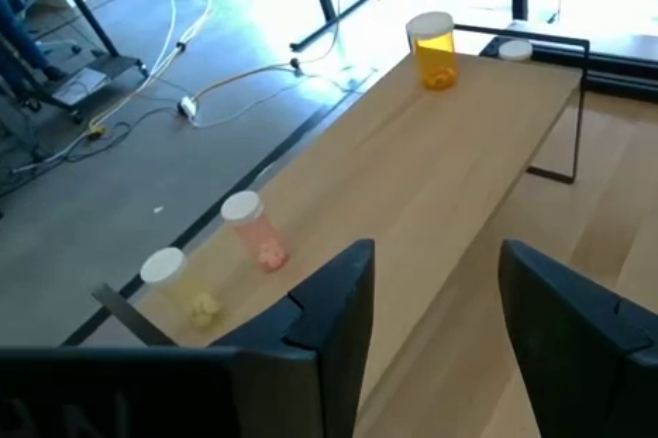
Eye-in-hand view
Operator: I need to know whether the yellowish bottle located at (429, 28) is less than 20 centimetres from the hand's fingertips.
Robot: No
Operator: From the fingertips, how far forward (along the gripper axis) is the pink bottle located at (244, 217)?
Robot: Approximately 18 centimetres
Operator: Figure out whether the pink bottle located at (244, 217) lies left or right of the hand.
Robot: Left
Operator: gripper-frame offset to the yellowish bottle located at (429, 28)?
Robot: 2 centimetres right, then 5 centimetres up, then 37 centimetres forward
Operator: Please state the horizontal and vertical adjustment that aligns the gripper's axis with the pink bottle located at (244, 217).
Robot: 11 centimetres left, then 7 centimetres down
